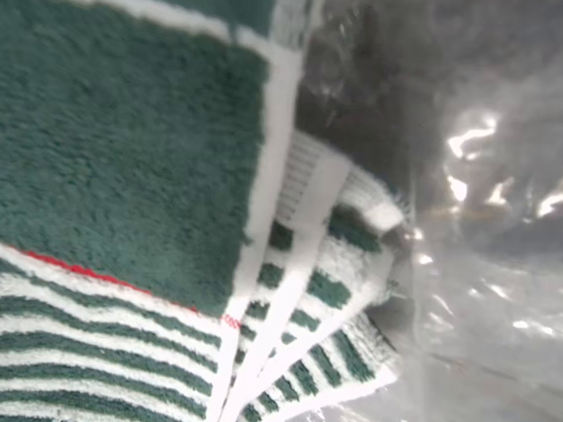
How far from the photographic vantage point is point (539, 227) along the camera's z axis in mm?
99

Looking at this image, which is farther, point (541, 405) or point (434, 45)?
point (541, 405)

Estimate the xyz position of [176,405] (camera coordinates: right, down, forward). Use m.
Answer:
(-0.035, 0.061, 0.131)

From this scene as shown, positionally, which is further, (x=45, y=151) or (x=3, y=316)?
(x=3, y=316)

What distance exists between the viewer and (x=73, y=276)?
10.3 cm

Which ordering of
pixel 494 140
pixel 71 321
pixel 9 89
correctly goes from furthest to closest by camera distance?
1. pixel 71 321
2. pixel 494 140
3. pixel 9 89

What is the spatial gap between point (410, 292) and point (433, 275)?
0.40 inches

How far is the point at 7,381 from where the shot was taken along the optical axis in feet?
0.445

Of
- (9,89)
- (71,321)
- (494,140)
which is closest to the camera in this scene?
(9,89)

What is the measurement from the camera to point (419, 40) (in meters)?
0.095

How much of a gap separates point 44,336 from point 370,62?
0.122 meters

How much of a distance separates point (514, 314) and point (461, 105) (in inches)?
2.07

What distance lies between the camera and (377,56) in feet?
0.332

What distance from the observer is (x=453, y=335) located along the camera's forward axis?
4.93 inches

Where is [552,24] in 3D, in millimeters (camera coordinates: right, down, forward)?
(47, -30, 83)

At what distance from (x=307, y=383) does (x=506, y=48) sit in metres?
0.091

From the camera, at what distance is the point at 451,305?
0.397ft

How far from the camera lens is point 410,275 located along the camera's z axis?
12.4cm

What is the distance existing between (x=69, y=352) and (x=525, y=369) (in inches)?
5.28

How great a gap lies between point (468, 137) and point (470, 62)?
0.048 feet

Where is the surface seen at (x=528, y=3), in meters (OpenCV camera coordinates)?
(0.043, -0.034, 0.083)

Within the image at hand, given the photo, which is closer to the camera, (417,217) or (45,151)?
(45,151)

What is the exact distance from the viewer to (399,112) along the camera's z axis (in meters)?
0.104
